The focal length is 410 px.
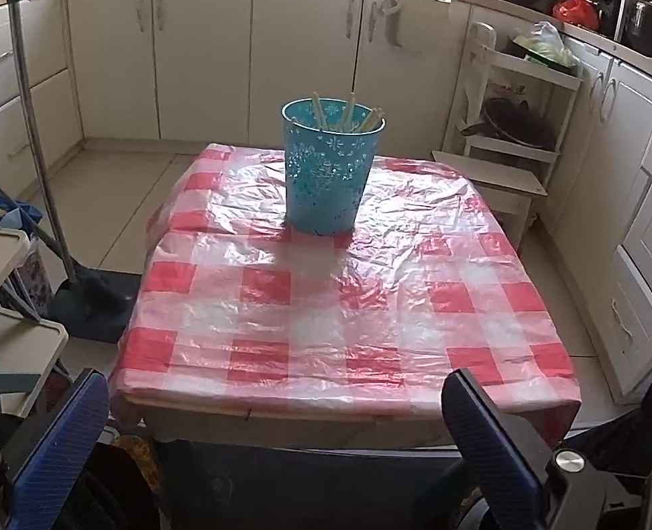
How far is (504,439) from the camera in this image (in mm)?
83

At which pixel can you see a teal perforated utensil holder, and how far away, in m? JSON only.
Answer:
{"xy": [328, 170], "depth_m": 0.496}

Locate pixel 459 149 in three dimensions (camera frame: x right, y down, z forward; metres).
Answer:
(0.490, -0.407, 1.398)

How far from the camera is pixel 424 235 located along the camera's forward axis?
60.1 centimetres

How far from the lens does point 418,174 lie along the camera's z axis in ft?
2.414

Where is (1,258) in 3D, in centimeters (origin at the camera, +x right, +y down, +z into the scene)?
(-34.5, -0.5, 34.2)

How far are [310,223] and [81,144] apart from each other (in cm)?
148.9

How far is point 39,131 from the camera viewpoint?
1.189 meters

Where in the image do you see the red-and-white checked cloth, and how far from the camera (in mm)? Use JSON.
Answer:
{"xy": [343, 317], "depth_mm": 456}

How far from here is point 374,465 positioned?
741mm

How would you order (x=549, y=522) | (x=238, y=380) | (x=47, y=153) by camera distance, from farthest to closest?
(x=47, y=153) → (x=238, y=380) → (x=549, y=522)

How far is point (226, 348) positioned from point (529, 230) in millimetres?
1379

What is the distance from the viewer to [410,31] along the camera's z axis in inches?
44.89

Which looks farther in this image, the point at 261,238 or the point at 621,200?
the point at 621,200

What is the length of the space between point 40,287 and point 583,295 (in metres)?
1.502

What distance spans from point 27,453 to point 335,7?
4.754ft

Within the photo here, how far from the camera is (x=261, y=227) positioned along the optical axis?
0.562 meters

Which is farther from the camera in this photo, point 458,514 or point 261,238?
point 458,514

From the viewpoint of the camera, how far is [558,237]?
128.4 cm
